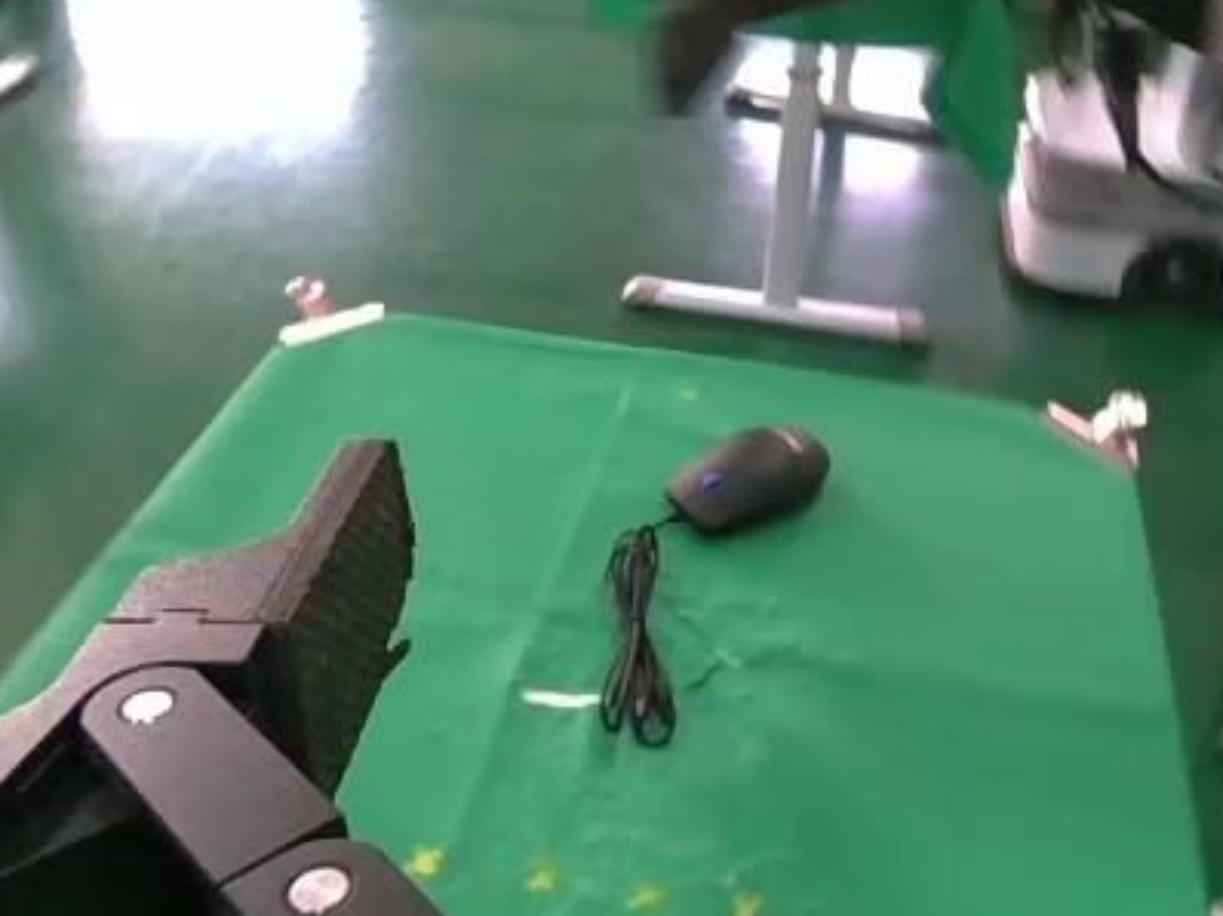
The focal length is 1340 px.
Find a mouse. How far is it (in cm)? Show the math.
Position in the image: (748, 484)
Edges: (681, 515), (818, 446)
Size in pixels = sqrt((818 - 681)^2 + (515 - 446)^2) = 153 px
Physical size: about 7.7 cm
Distance from the camera = focal length * physical size / size in pixels = 1340 * 7.7 / 153 = 67.4 cm
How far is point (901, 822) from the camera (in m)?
0.54
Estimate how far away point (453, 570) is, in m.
0.64
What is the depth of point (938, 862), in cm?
52.3
